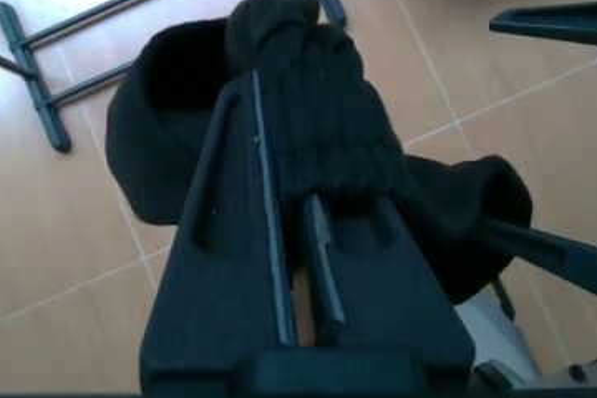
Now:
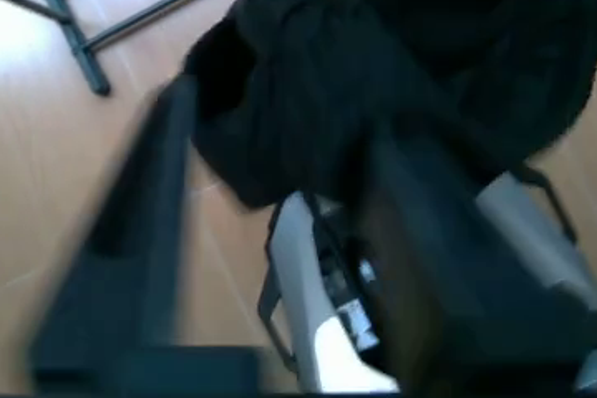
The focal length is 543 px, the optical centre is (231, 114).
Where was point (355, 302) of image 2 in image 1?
hidden
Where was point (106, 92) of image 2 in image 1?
[67, 148]
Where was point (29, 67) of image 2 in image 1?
out of view
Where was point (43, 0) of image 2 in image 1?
[10, 55]
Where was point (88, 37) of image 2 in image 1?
[53, 93]
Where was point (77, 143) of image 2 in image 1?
[32, 198]
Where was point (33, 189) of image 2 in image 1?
out of view
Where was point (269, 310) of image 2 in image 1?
hidden
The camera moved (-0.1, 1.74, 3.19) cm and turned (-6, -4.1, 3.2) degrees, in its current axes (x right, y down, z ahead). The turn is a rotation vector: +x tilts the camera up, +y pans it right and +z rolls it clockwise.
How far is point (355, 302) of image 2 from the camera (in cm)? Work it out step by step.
In image 1: hidden, so can't triangulate
Depth ≈ 103.8 cm
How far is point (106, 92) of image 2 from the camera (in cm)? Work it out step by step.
In image 1: (67, 148)
Lens distortion: small
With the camera's turn undone = (67, 148) rotated by (6, 4.1, -3.2) degrees = (109, 99)
Parallax in y = 99 - 92 = 7 px, too small to triangulate
Depth ≈ 128.8 cm
